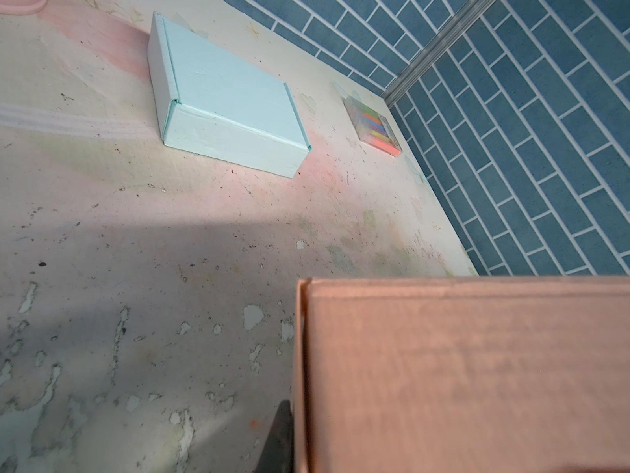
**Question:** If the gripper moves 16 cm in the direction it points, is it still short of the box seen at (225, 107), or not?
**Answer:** yes

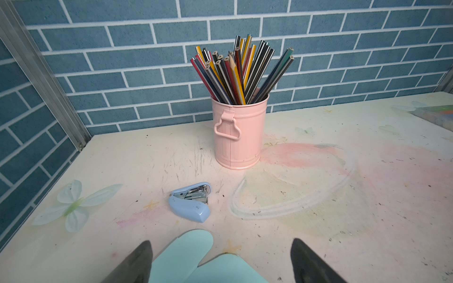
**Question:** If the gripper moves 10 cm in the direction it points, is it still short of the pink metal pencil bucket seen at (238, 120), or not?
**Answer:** yes

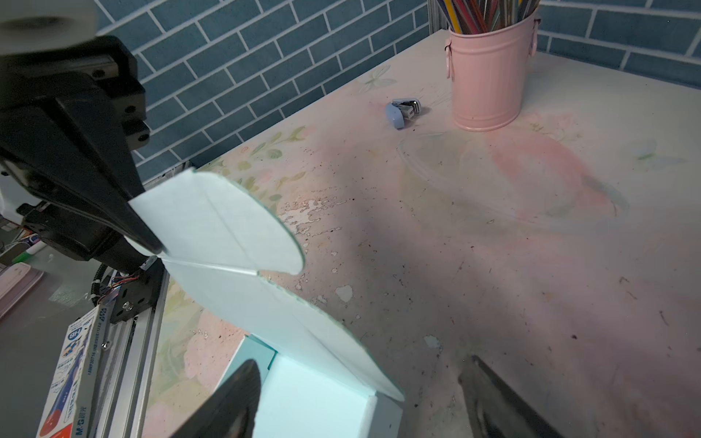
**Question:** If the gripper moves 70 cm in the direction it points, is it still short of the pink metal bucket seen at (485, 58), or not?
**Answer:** no

